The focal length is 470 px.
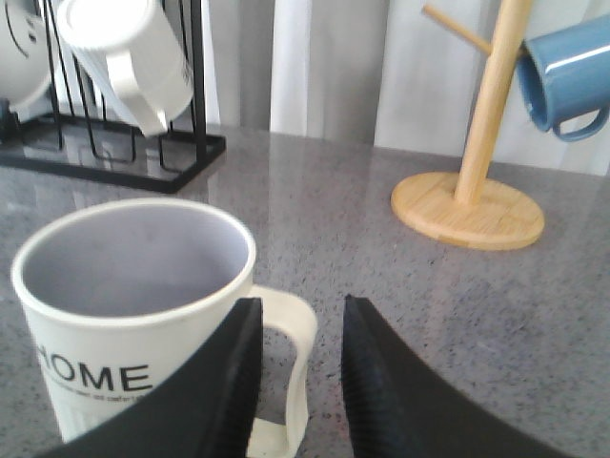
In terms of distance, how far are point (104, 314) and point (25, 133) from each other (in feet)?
1.282

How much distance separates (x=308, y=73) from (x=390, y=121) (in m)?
0.114

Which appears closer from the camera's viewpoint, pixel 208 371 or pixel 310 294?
pixel 208 371

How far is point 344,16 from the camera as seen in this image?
0.542 m

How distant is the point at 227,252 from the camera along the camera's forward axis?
0.649ft

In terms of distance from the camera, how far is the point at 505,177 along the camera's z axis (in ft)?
1.685

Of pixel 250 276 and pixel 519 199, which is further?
pixel 519 199

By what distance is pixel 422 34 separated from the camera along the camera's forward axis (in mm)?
515

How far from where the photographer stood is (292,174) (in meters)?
0.490

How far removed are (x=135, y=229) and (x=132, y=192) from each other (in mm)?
224

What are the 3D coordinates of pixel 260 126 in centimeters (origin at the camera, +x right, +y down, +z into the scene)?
(-5.6, -12.4, 63.8)

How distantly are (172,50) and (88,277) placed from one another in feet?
0.863

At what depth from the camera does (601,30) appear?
348 mm

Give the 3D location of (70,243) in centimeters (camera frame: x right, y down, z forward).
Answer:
(-8.9, 1.0, 18.2)

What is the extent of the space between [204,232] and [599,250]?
1.121 ft

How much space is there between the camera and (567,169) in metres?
0.541

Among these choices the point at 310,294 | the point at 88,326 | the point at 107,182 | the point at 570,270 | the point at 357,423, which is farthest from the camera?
the point at 107,182

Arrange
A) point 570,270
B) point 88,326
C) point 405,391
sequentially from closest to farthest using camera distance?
point 405,391 < point 88,326 < point 570,270

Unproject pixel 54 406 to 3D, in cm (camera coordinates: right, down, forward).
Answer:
(-8.2, 6.3, 15.7)

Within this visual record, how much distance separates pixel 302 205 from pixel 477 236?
151 millimetres

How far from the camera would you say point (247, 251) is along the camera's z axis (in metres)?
0.181

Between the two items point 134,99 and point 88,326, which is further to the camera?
point 134,99

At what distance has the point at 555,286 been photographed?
340mm
